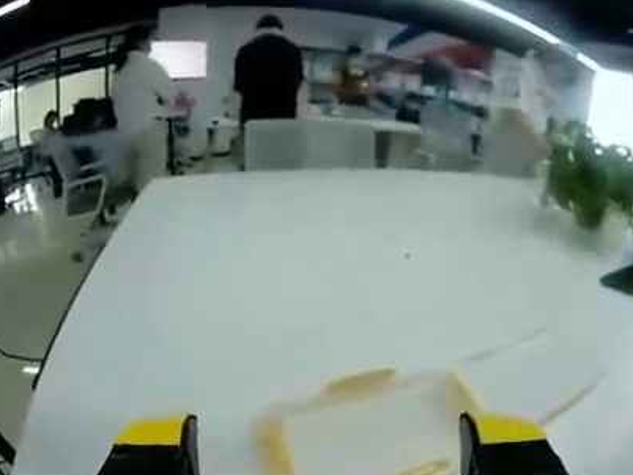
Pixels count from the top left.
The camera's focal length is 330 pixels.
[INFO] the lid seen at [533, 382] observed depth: 11 in
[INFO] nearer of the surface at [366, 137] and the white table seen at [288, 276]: The white table seen at [288, 276]
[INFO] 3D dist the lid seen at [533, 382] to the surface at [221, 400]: 12 in
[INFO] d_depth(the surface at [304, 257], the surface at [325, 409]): 10 in
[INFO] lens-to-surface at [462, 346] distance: 13 in
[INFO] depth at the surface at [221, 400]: 10 in
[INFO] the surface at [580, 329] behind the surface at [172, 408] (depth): 4 in
